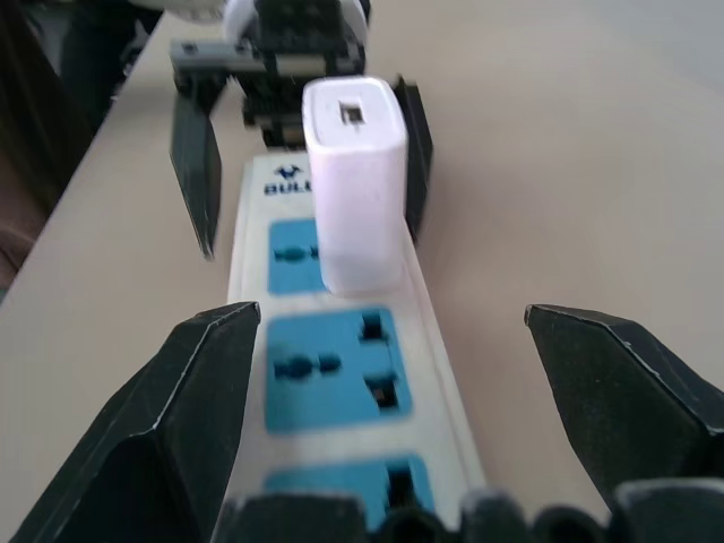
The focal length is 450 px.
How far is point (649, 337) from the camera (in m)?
0.073
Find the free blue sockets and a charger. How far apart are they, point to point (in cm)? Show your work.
Free blue sockets: at (329, 373), depth ~ 11.4 cm
Charger: at (353, 180), depth ~ 10.7 cm
Gap across the image ~ 4.8 cm
Depth gap = 11.4 - 10.7 = 0.7 cm
Straight-line distance = sqrt(gap across the image**2 + depth gap**2) = sqrt(4.8**2 + 0.7**2) = 4.9 cm
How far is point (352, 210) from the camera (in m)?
0.112
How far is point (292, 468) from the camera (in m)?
0.095
